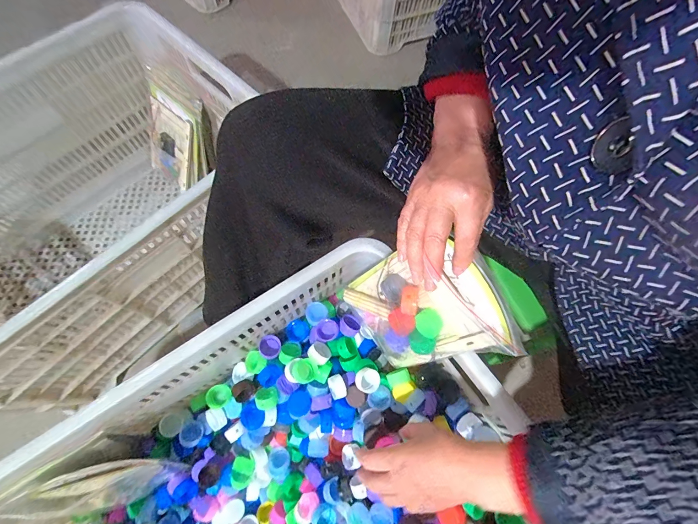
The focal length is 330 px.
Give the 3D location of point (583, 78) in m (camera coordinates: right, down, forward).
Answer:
(0.120, -0.094, 0.168)

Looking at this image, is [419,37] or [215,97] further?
[419,37]

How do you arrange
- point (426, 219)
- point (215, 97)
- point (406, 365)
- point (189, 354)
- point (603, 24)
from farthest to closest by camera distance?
point (215, 97), point (406, 365), point (189, 354), point (426, 219), point (603, 24)

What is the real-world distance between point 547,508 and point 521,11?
355 millimetres

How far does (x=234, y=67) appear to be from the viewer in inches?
37.89

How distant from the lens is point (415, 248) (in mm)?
310

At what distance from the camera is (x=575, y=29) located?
16.7 cm

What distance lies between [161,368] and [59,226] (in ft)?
1.97

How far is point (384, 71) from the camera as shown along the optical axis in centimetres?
118.9

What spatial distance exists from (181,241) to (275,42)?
0.78m

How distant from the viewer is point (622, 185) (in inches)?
6.09

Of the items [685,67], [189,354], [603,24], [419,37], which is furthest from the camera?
[419,37]

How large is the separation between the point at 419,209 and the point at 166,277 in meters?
0.46

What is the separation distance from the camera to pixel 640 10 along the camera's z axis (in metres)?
0.14

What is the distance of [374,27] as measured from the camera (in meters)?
0.92

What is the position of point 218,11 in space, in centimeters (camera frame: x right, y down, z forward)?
(-41.2, -78.8, 103.6)

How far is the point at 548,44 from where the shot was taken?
0.18 metres

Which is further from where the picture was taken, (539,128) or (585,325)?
(585,325)

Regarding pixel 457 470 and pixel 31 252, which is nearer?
pixel 457 470

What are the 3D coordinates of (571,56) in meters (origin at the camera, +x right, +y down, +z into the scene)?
(0.115, -0.106, 0.170)

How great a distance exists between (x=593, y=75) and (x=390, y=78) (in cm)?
121.8

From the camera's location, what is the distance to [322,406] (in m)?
0.47

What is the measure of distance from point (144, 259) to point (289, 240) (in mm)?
230
